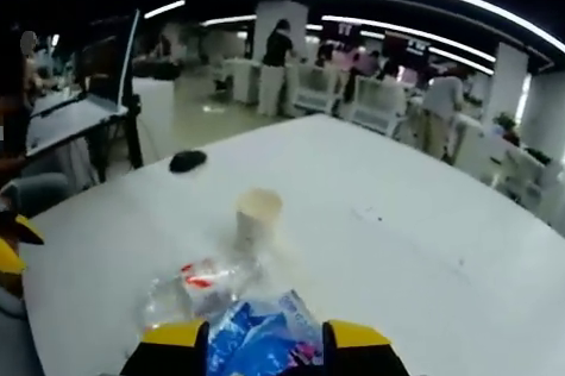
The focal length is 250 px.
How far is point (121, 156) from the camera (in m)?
1.933
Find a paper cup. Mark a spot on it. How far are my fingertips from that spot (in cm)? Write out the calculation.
Where the fingertips would meet: at (280, 304), depth ≈ 12.8 cm
Paper cup: at (259, 206), depth ≈ 34.1 cm
Ahead = object depth − fingertip depth = 34.1 − 12.8 = 21.3 cm
Right of the fingertips ≈ -1.0 cm
Down from the fingertips ≈ -4.9 cm
Straight-line distance = √(ahead² + right² + down²) = √(21.3² + (-1.0)² + (-4.9)²) = 21.9 cm
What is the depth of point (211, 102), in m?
3.858
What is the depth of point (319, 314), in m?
0.289
